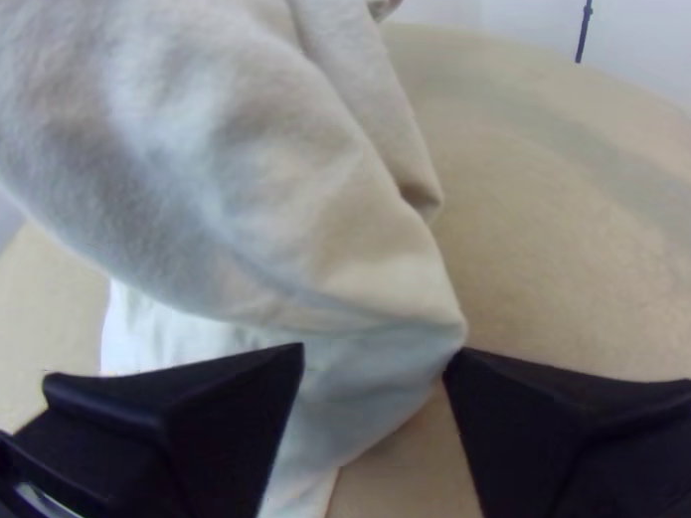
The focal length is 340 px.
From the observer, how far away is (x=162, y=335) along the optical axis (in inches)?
5.92

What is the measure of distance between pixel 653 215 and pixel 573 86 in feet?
0.626

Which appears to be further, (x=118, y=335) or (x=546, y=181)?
(x=546, y=181)

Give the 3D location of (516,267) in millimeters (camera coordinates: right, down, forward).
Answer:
(84, 4, 154)

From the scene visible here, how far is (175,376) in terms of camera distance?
0.058 m

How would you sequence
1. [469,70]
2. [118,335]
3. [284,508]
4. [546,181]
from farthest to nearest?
[469,70]
[546,181]
[118,335]
[284,508]

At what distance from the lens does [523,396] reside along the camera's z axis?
5.8 centimetres

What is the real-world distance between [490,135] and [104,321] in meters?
0.286

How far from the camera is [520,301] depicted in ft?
0.469

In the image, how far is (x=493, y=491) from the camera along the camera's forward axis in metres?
0.064

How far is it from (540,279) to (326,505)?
0.139 m

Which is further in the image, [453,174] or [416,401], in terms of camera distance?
[453,174]

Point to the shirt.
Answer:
[315,217]

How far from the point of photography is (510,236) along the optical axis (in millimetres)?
166

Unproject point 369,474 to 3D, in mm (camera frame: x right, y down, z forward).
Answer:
(8, 80, 110)

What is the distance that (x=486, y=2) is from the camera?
1.194m

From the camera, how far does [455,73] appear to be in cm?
29.2

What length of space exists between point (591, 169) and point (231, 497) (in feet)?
0.868
